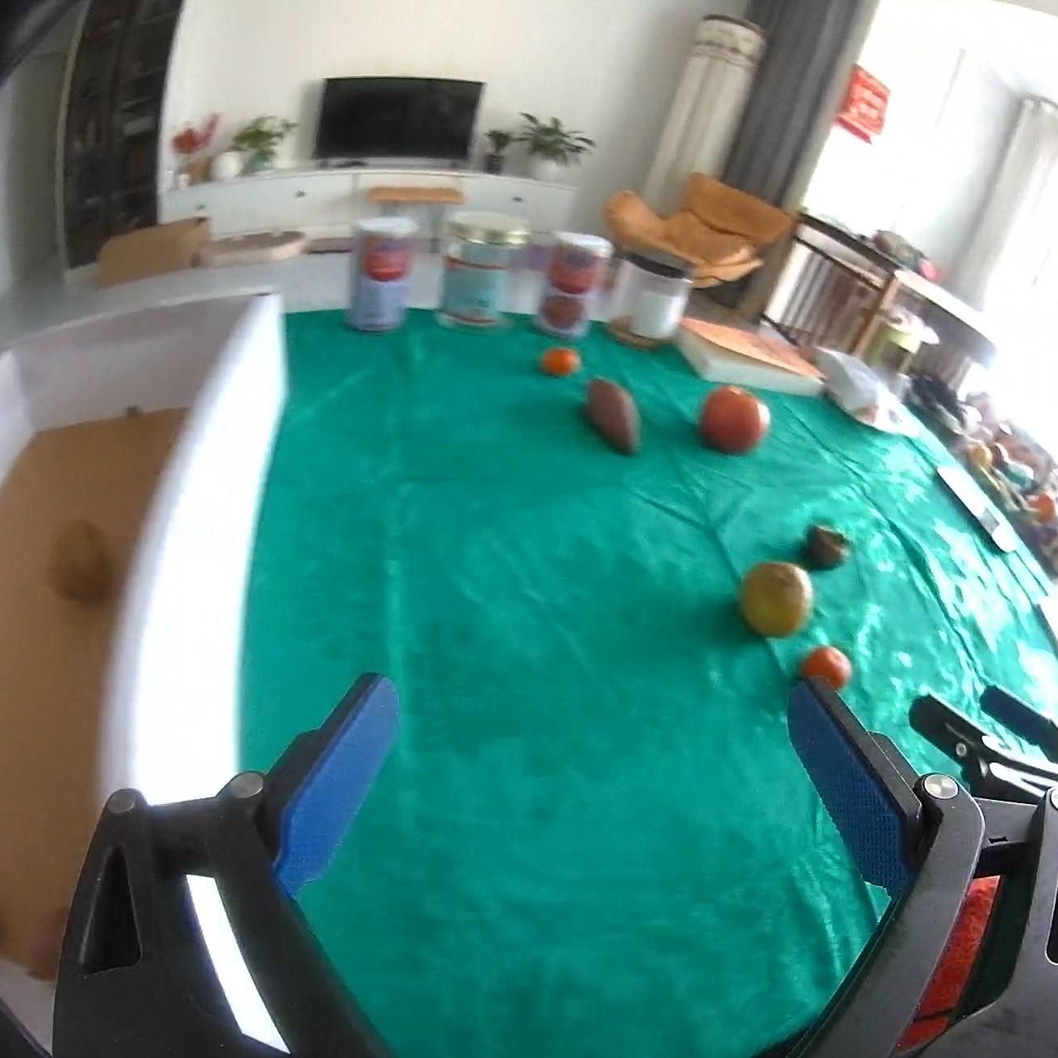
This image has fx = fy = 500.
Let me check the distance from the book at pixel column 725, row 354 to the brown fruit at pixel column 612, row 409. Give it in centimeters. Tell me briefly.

About 25.7 centimeters apart.

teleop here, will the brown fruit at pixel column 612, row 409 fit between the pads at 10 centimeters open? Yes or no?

yes

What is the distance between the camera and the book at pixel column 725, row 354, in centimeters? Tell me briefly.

It's about 58.2 centimeters away.

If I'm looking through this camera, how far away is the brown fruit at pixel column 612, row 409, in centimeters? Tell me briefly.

I'd estimate 41.2 centimeters.

